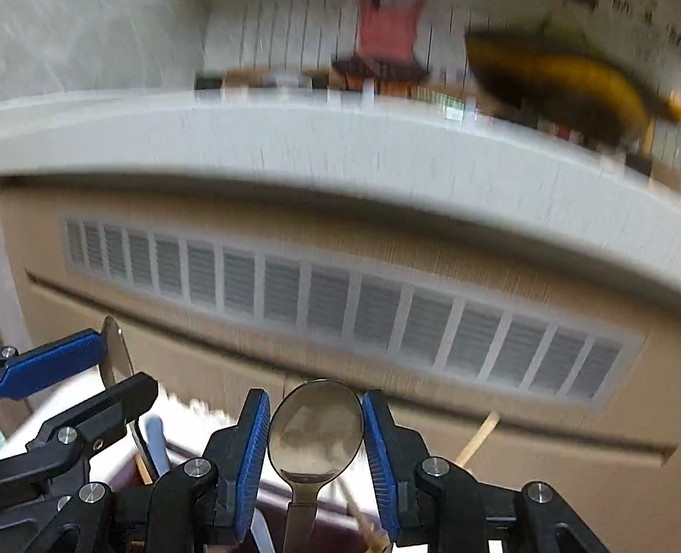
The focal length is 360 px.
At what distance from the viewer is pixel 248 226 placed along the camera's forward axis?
263 millimetres

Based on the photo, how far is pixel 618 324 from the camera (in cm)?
21.0

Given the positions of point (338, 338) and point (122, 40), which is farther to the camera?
point (122, 40)

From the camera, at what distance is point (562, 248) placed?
207mm

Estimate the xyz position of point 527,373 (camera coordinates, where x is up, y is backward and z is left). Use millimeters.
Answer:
(-72, -245, -147)

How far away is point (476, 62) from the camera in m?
0.41

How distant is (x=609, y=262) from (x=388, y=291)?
0.545 ft

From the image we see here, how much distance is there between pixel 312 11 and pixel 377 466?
87.9 cm

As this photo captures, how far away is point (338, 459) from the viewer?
0.11m

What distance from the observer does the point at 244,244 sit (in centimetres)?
26.9

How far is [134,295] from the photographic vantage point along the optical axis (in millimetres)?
324

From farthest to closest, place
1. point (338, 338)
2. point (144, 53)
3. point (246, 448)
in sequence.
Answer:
1. point (144, 53)
2. point (338, 338)
3. point (246, 448)

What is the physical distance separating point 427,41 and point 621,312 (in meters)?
0.68

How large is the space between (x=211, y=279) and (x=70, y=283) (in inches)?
9.33

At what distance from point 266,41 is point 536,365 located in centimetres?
84.9

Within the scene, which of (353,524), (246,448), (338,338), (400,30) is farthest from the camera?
(400,30)

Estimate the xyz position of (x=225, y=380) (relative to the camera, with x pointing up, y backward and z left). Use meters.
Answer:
(-0.104, -0.336, 0.115)

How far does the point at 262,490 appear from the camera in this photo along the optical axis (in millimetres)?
199

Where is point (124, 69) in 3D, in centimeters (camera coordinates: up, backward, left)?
(42.6, -53.1, 41.5)

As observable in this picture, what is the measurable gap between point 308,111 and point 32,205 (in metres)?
0.40

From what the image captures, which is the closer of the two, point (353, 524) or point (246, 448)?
point (246, 448)

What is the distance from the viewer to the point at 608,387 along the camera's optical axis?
22.7 centimetres

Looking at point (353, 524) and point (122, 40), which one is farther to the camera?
point (122, 40)
